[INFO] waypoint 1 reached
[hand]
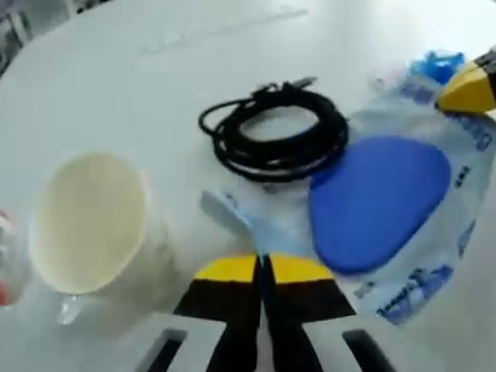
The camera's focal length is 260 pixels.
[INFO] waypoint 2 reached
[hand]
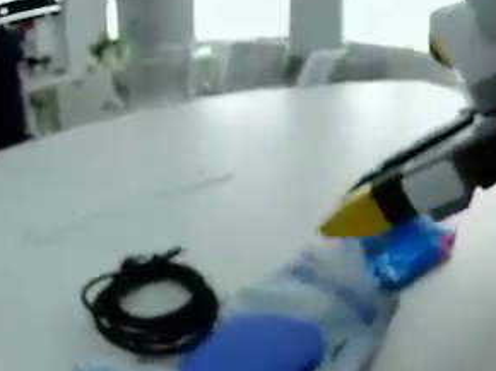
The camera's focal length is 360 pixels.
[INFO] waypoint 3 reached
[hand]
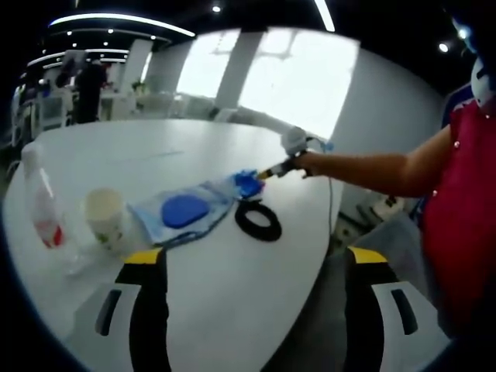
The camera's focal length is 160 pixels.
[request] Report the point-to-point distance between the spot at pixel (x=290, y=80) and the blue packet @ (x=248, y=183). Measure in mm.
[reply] 2499 millimeters
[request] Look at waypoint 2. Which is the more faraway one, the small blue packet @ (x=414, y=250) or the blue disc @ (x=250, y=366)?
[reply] the small blue packet
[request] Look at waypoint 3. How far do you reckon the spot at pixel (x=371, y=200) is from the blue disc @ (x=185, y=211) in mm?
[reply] 2029 millimeters
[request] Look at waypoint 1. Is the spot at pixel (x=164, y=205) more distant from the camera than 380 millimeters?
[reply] no
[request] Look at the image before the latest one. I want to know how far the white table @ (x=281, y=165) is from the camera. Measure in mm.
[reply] 575 millimeters
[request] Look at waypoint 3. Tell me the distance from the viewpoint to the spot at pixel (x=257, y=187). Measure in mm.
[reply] 470 millimeters
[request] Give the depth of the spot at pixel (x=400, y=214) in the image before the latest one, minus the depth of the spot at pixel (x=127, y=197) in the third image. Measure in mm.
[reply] -74 millimeters
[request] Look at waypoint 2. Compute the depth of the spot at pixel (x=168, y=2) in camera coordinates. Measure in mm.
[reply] 4715 millimeters
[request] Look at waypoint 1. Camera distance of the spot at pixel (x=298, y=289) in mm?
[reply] 85 millimeters
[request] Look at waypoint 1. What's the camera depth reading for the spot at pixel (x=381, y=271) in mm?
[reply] 121 millimeters
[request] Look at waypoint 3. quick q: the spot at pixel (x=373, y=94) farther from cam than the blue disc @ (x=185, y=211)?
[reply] yes
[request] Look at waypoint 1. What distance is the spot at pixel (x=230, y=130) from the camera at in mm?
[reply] 192 millimeters
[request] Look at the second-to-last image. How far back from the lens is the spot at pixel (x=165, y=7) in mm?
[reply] 4806 millimeters
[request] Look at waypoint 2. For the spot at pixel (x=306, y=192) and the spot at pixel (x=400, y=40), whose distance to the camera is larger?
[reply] the spot at pixel (x=400, y=40)
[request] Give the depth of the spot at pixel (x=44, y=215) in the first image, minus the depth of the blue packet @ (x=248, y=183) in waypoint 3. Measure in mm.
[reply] -368 millimeters
